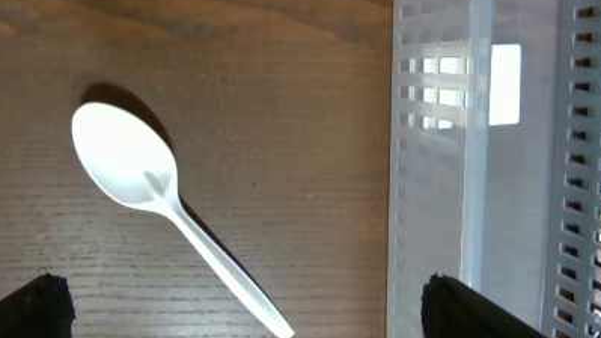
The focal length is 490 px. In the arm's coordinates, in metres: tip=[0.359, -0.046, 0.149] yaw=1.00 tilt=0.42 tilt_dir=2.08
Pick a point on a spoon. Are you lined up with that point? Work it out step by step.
Spoon: pixel (125, 156)
Going straight down, the gripper lands at: (177, 169)
Offset right in the image: about -0.026 m
Offset up in the image: about 0.007 m
Image right, in the arm's axes = (cos(yaw), sin(yaw)) = (cos(1.00), sin(1.00)) = (0.540, 0.841)
Image up, in the arm's axes = (-sin(yaw), cos(yaw)) = (-0.841, 0.540)
Move = offset right * image right + offset up * image up = -0.026 * (0.540, 0.841) + 0.007 * (-0.841, 0.540) = (-0.020, -0.018) m
Goal = tip + move = (0.359, -0.046) + (-0.020, -0.018) = (0.339, -0.064) m
Distance to move = sqrt((-0.020)^2 + (-0.018)^2) = 0.027 m
Lined up (within 0.02 m)? 0.027 >= 0.02, so no
